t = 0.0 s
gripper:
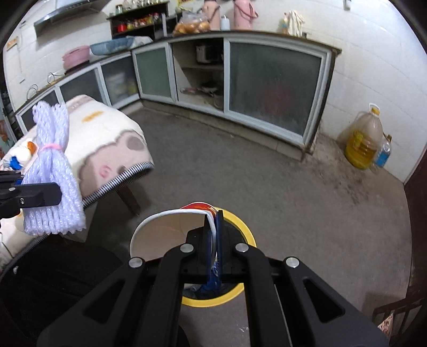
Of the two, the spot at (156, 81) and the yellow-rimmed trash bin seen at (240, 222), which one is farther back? The spot at (156, 81)
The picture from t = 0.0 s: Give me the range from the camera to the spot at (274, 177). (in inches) Approximately 34.8 inches
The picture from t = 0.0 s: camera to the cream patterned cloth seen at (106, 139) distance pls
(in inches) Approximately 10.9 inches
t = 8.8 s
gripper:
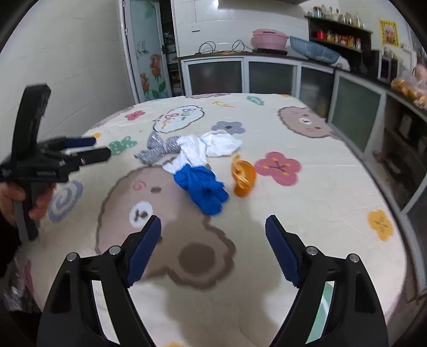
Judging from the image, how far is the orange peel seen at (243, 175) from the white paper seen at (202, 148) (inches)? Approximately 3.6 inches
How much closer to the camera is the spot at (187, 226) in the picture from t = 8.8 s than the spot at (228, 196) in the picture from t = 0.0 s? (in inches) 24.3 inches
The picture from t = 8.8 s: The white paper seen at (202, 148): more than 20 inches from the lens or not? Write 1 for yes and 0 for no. 0
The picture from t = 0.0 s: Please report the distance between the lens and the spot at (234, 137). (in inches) Approximately 45.9 inches
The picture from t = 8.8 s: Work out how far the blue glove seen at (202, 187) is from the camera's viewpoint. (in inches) Approximately 8.4 inches
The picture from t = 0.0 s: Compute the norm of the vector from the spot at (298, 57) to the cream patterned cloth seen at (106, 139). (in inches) Approximately 34.6 inches
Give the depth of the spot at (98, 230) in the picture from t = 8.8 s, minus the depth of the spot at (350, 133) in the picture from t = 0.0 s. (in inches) -32.7 inches
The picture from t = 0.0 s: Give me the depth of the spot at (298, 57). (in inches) Approximately 23.2 inches
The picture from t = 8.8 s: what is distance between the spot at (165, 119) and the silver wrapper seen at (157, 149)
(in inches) Approximately 8.7 inches
